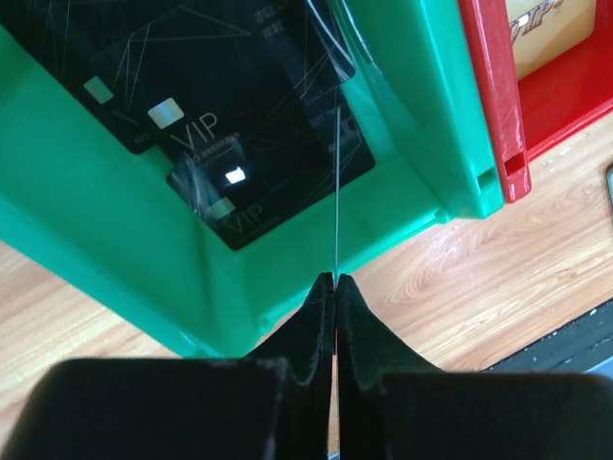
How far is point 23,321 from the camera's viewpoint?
211mm

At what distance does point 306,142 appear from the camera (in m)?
0.19

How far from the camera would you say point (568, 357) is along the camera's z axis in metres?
0.41

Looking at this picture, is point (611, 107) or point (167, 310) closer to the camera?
point (167, 310)

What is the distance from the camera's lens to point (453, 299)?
0.981 ft

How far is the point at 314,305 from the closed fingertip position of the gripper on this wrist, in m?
0.04

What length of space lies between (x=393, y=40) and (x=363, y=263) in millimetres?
96

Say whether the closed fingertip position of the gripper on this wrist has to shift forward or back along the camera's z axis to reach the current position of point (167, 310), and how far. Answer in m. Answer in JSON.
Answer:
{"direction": "back", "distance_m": 0.022}

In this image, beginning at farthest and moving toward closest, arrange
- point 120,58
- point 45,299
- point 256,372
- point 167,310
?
point 45,299, point 120,58, point 167,310, point 256,372

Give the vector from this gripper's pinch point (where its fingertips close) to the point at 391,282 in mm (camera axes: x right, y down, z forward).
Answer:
(45, 15, 120)

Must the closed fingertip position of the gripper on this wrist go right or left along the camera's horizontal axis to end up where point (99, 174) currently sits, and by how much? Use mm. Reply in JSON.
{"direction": "left", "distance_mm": 76}

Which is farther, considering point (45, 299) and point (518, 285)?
point (518, 285)

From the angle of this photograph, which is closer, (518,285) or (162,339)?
(162,339)

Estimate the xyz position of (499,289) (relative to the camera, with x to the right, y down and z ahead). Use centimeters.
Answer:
(15.0, 4.6, 30.9)

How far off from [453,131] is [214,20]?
92 millimetres

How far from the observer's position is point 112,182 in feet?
0.47

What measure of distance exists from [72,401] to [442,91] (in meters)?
0.11

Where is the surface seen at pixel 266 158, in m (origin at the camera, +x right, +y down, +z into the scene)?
(-0.017, -0.032, 0.186)

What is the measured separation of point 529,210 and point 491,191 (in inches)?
6.24

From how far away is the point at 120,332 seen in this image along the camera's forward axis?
231 mm

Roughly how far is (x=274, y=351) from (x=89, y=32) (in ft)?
0.41

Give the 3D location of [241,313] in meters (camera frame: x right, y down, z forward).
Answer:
(-0.027, 0.036, 0.180)

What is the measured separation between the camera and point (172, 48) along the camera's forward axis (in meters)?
0.15

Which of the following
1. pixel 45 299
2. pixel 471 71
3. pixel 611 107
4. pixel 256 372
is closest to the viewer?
pixel 256 372

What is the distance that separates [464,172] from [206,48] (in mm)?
101

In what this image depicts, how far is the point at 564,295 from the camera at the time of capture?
1.124 ft

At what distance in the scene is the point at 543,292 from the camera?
1.083 feet
